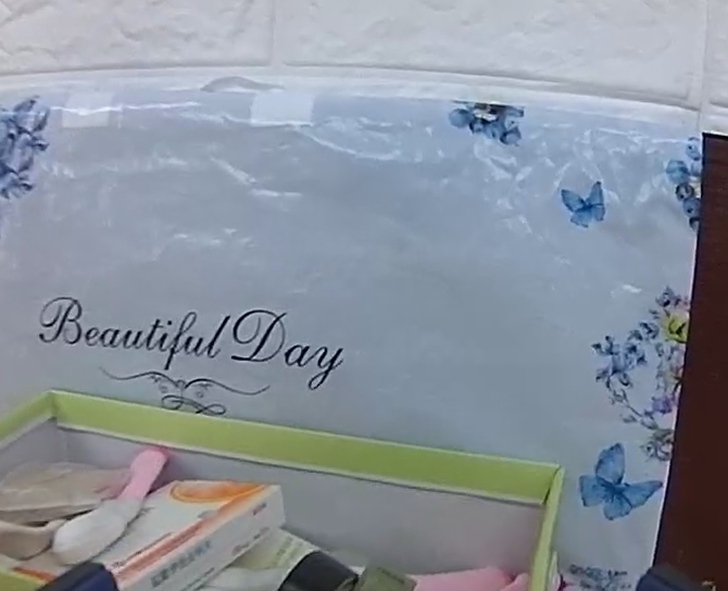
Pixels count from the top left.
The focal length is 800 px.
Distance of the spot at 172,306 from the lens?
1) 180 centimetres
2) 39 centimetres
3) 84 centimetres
2)

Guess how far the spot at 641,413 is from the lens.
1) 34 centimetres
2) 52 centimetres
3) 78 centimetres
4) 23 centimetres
1)

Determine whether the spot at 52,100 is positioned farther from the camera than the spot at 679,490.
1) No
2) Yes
2)

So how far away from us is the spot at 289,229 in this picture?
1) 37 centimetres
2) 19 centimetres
1)

